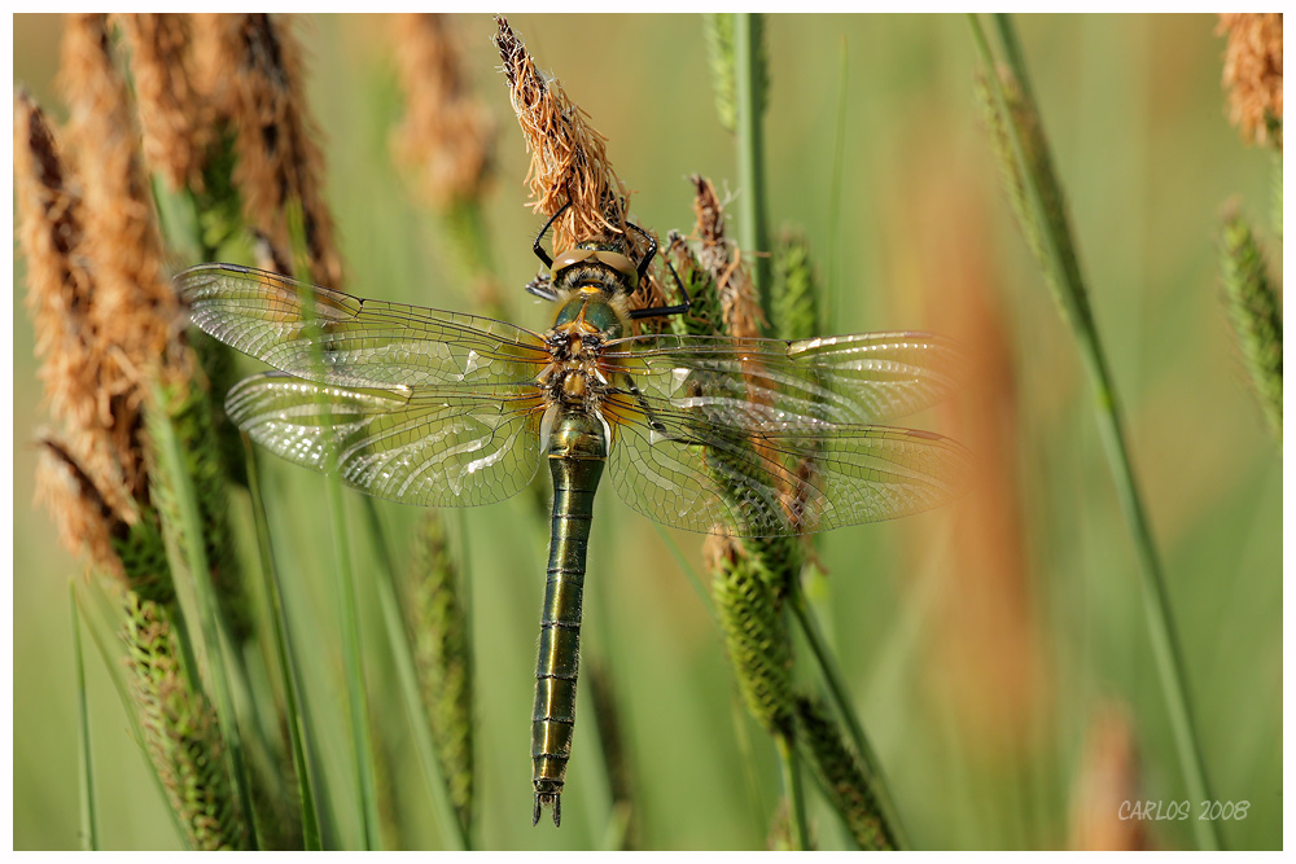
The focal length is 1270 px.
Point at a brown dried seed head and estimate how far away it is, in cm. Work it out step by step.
Position in the image: (118, 248)
Opposite edges: (91, 14), (145, 496)
Apparent span = √((145 − 91)² + (496 − 14)²) = 485 px
Physical span ≈ 4.0 cm
Distance from the camera = focal length × physical span ÷ apparent span = 1270 × 4.0 ÷ 485 = 10.5 cm
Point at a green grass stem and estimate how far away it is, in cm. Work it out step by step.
Position in the image: (1106, 390)
Opposite edges: (995, 21), (1216, 843)
Apparent span = √((1216 − 995)² + (843 − 21)²) = 851 px
Physical span ≈ 7.5 cm
Distance from the camera = focal length × physical span ÷ apparent span = 1270 × 7.5 ÷ 851 = 11.2 cm
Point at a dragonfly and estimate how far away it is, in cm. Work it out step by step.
Position in the image: (583, 419)
Opposite edges: (195, 321), (966, 470)
Apparent span = √((966 − 195)² + (470 − 321)²) = 785 px
Physical span ≈ 7.1 cm
Distance from the camera = focal length × physical span ÷ apparent span = 1270 × 7.1 ÷ 785 = 11.5 cm
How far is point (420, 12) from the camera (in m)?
0.142
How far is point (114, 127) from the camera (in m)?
0.107
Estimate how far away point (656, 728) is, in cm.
17.5
